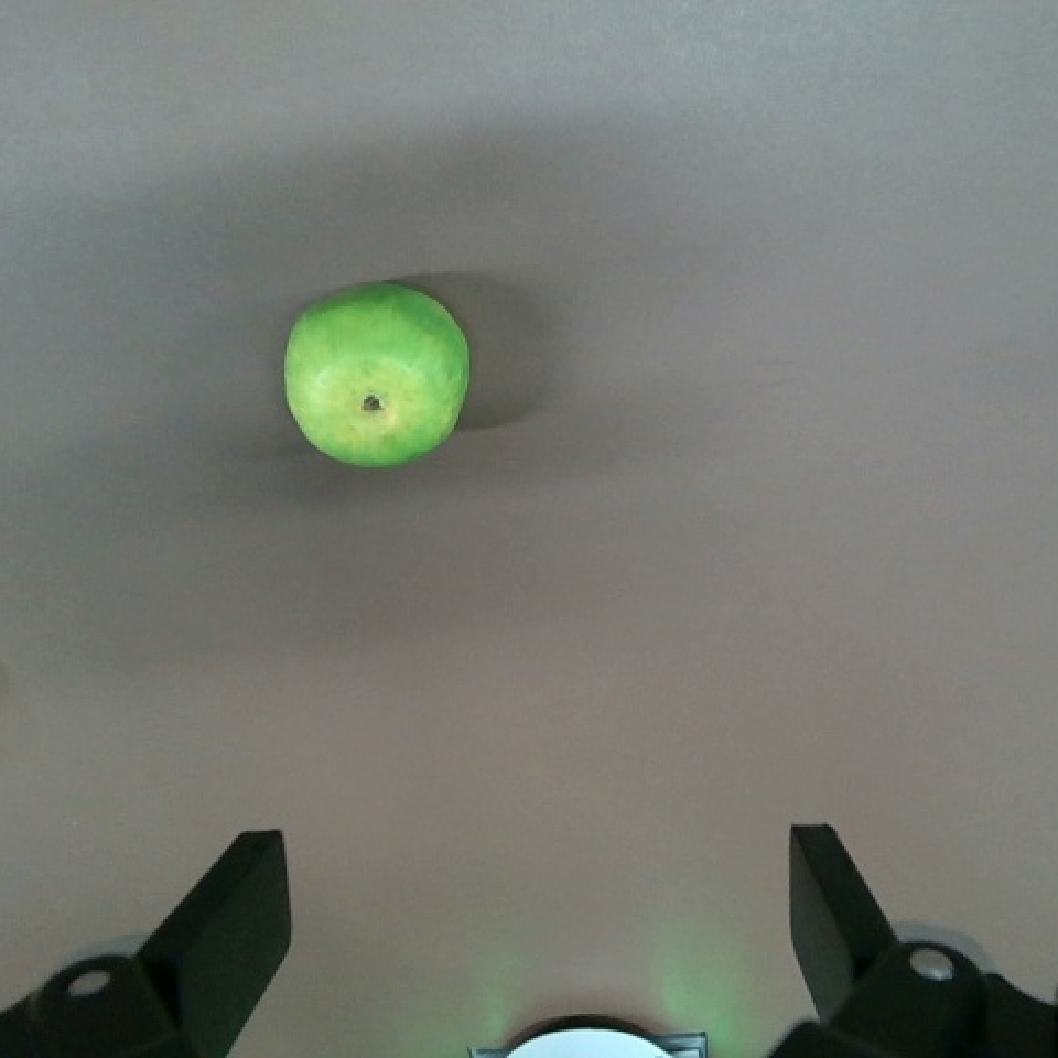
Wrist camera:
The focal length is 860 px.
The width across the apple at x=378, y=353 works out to 0.075 m.
